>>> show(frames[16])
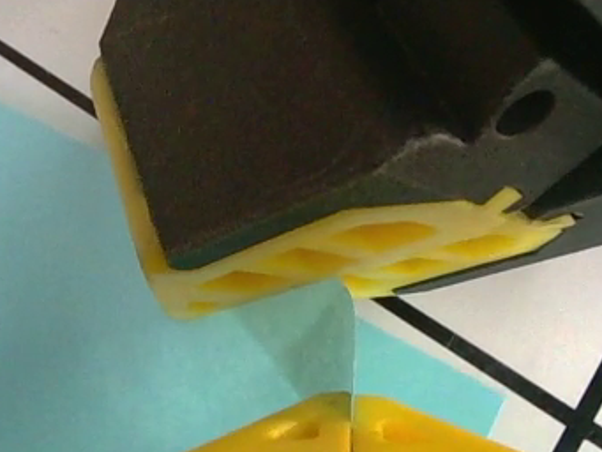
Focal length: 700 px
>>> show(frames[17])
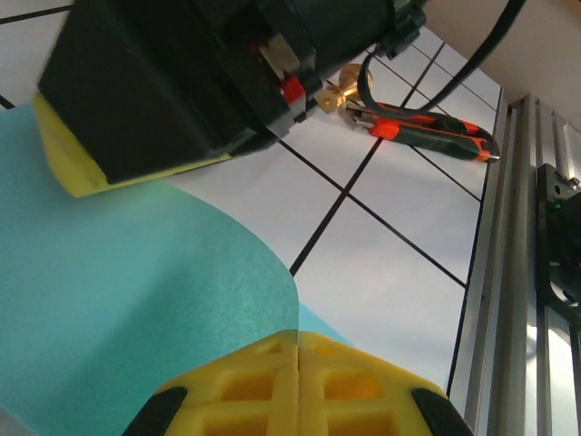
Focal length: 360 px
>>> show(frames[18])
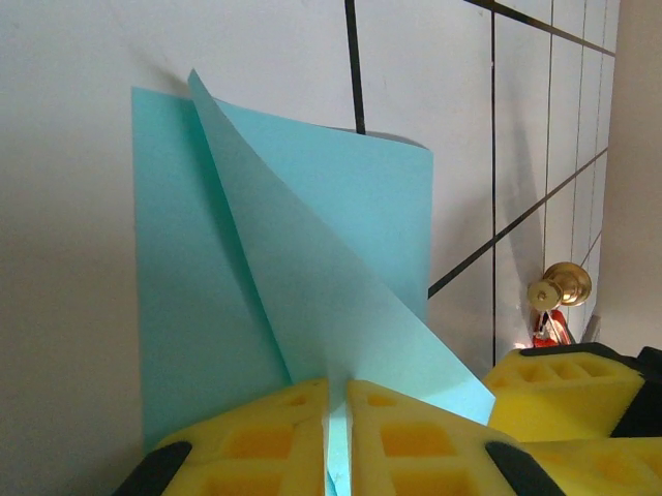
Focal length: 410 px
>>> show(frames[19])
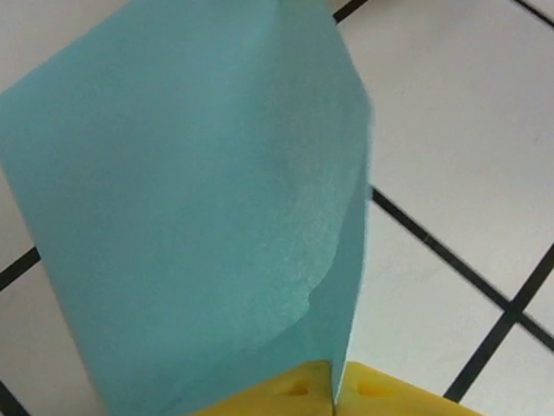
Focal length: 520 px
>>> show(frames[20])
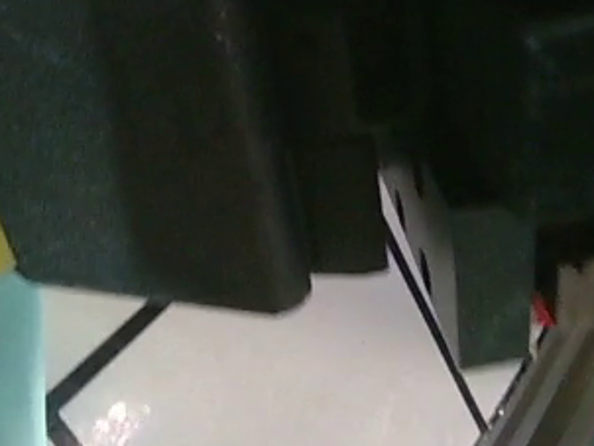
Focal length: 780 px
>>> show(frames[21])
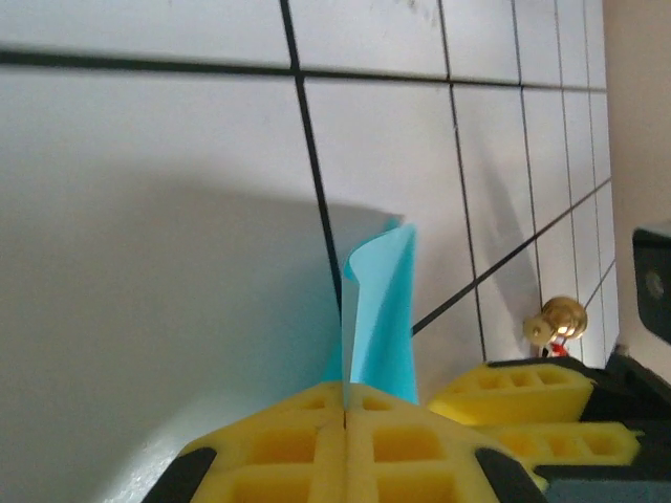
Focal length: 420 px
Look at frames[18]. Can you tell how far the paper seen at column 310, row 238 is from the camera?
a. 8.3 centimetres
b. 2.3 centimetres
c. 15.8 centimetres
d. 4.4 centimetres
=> a.
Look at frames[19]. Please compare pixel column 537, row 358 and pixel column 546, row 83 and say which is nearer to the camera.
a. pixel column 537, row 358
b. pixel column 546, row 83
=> a.
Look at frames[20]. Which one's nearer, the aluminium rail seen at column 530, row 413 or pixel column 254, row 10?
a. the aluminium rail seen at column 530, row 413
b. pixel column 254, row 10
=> b.
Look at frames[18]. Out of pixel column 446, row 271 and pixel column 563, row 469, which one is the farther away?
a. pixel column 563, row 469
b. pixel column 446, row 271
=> b.
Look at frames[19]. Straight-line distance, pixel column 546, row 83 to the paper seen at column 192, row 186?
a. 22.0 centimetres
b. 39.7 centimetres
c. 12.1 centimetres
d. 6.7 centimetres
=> c.
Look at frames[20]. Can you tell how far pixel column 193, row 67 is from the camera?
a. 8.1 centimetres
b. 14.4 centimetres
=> a.
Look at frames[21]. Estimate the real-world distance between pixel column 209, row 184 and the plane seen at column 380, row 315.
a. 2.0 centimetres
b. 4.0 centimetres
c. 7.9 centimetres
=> c.
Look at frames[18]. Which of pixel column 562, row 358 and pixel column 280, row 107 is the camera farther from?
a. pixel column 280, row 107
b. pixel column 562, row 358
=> b.
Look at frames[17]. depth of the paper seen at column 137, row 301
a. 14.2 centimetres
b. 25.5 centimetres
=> a.
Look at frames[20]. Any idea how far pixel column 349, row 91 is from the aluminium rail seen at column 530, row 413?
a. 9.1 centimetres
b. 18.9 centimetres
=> b.
